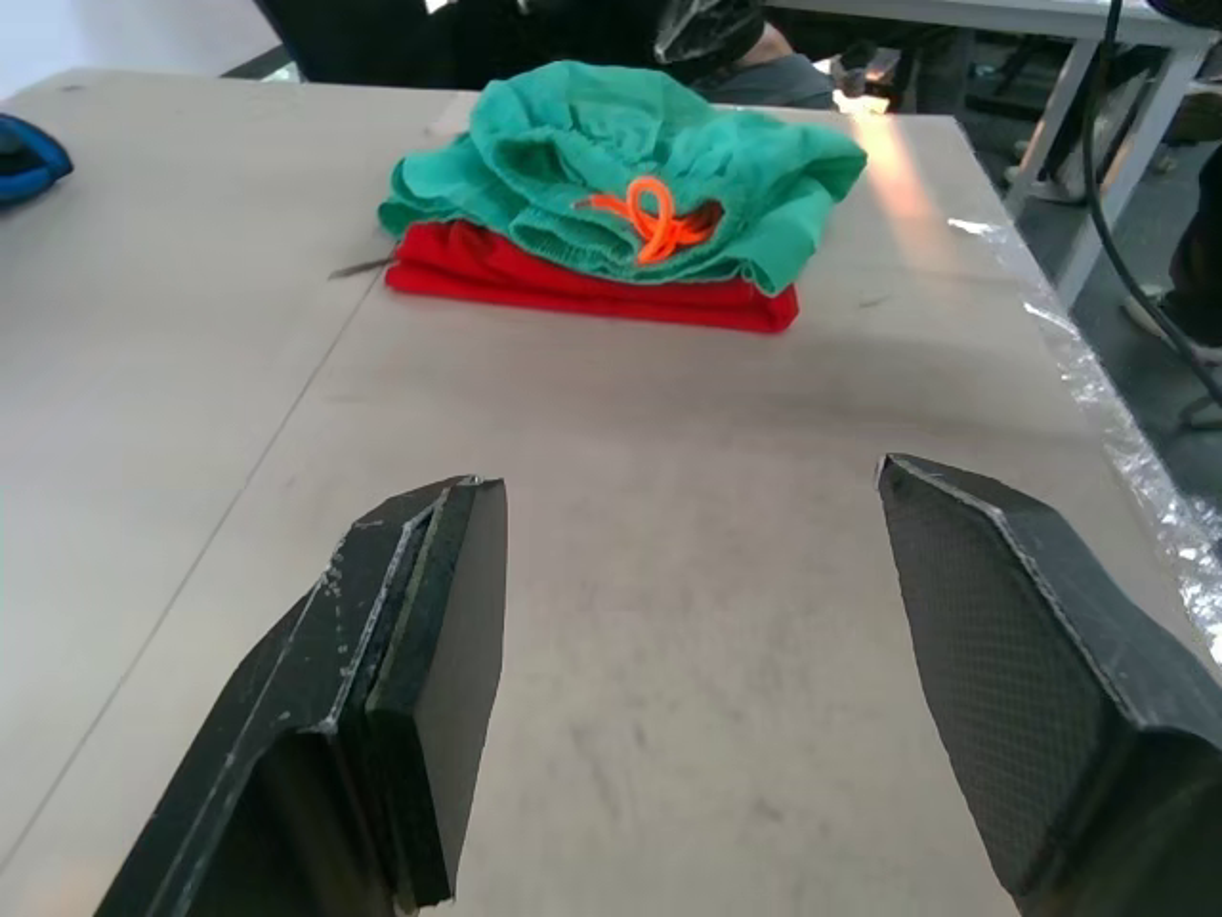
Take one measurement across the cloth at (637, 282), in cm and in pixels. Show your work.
True size ~ 22.1 cm
Opposite edges: (399, 252), (796, 303)
Size in the image = sqrt((796 - 399)**2 + (303 - 252)**2) = 400 px
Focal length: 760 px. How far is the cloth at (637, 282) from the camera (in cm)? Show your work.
Distance from the camera = focal length * true size / size in the image = 760 * 22.1 / 400 = 42.0 cm
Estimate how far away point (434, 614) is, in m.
0.065
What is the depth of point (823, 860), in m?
0.203
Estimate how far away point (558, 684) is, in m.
0.240
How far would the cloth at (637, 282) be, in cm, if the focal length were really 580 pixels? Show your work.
Distance from the camera = focal length * true size / size in the image = 580 * 22.1 / 400 = 32.0 cm
